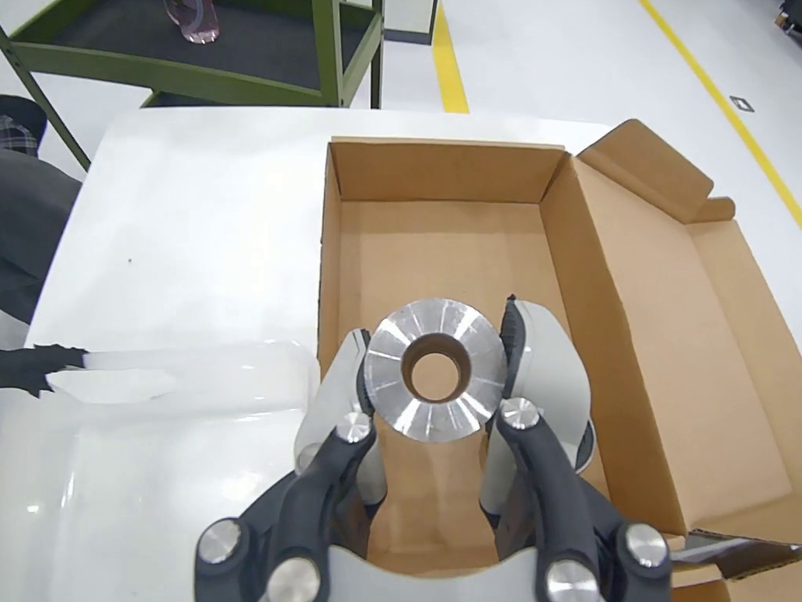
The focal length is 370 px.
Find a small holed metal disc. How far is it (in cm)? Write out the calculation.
Position in the image: (447, 328)
Edge pixels: (434, 299), (434, 442)
Span in the image = 442 - 299 = 143 px
Physical span: about 4.1 cm
Distance = focal length * physical span / span in the image = 370 * 4.1 / 143 = 10.6 cm
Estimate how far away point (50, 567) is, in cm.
21.7
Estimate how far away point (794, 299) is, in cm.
124.3
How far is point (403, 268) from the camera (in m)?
0.337
